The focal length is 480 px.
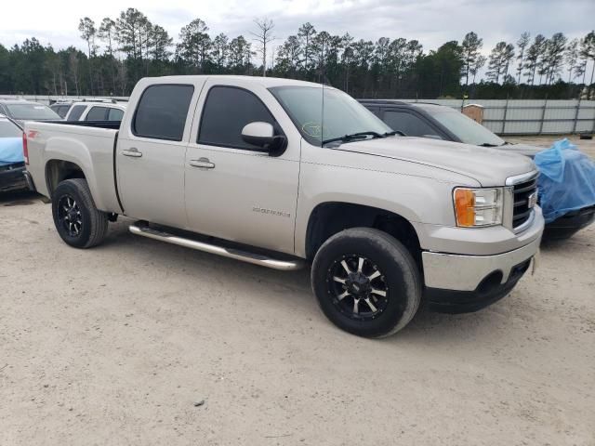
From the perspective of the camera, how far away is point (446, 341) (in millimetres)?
3787

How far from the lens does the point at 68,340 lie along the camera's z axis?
3.64 m

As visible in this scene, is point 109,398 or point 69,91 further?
point 69,91

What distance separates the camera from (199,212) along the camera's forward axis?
4.51m

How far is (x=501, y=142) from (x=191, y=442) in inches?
249

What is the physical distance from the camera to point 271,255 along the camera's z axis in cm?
494

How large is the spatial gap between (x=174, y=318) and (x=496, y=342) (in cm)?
264

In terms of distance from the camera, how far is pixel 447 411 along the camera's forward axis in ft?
9.52

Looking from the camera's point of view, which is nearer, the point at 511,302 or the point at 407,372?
the point at 407,372

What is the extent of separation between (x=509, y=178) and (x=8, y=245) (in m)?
5.79

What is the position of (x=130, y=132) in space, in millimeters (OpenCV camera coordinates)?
(-1750, -951, 5012)

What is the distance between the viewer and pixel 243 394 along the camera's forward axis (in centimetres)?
303

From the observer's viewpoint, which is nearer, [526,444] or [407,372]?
[526,444]

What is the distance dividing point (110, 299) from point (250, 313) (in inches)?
52.6

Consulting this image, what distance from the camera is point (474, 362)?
11.4ft

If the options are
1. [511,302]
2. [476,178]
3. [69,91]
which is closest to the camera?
[476,178]

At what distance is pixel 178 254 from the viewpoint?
575 centimetres

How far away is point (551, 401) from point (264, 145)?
270 centimetres

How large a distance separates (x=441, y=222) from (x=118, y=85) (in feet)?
226

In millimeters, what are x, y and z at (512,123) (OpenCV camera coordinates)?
(13277, -6166, 29484)

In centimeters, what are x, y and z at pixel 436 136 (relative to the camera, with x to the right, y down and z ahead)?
(187, -117, 642)

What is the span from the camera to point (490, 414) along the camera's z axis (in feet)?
9.44

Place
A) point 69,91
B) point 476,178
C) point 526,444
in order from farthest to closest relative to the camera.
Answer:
point 69,91, point 476,178, point 526,444
